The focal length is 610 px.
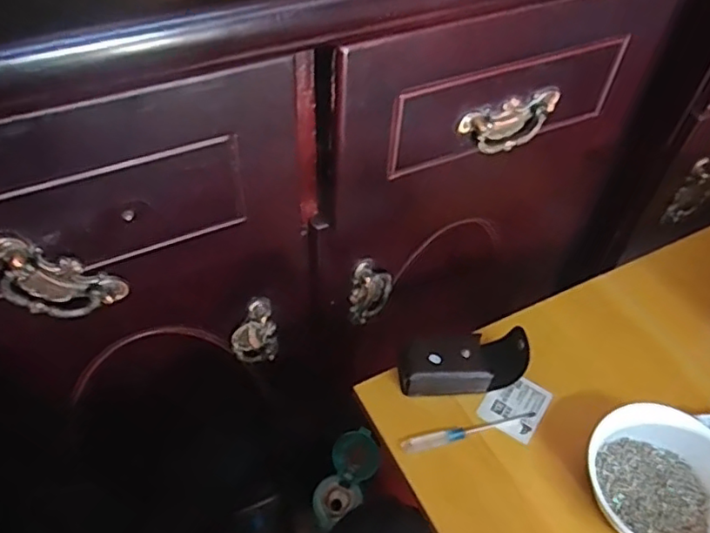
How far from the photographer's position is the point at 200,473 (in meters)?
0.739

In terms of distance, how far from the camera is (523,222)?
24.34 inches

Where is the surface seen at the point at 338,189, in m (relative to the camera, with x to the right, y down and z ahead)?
(-0.012, -0.056, 0.441)

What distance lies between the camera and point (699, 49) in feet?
1.678

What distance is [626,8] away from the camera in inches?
16.89

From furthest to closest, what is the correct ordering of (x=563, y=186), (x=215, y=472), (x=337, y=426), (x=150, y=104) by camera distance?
(x=337, y=426), (x=215, y=472), (x=563, y=186), (x=150, y=104)

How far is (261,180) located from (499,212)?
0.913 feet

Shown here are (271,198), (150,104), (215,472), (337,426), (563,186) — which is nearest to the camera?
(150,104)

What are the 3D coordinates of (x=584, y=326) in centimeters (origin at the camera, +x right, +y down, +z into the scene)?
(23.2, 6.0, 61.3)

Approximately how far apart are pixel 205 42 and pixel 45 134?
0.316 ft

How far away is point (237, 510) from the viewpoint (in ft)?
2.573

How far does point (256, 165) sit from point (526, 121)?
0.719ft

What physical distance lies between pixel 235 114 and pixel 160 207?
76 millimetres

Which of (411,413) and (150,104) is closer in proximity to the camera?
(150,104)

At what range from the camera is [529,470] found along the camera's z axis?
496mm

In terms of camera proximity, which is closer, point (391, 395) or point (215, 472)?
point (391, 395)

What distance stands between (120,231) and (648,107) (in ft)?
1.570

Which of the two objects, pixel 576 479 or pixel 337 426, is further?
pixel 337 426

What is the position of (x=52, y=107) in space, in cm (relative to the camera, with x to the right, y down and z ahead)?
(-14.8, -7.8, 29.7)

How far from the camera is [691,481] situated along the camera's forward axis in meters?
0.484

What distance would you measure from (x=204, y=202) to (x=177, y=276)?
71mm

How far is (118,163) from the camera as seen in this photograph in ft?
1.112

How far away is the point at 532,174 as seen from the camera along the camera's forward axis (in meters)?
0.560
